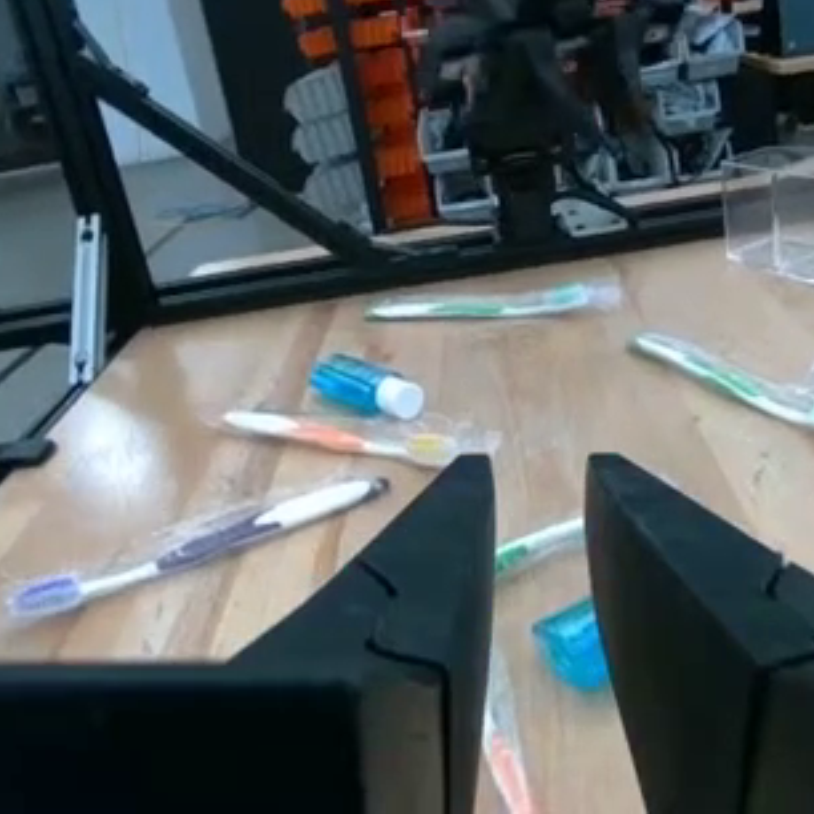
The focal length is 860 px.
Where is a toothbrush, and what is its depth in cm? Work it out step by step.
Pixel: (62, 591)
Edge pixels: (9, 611), (388, 485)
Apparent size = √((388 - 9)² + (611 - 485)²) = 399 px
Real size ≈ 18.5 cm
Depth = focal length × real size / apparent size = 860 × 18.5 / 399 = 39.9 cm
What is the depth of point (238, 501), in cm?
46.0
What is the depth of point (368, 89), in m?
2.69
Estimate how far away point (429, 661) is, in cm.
5.8
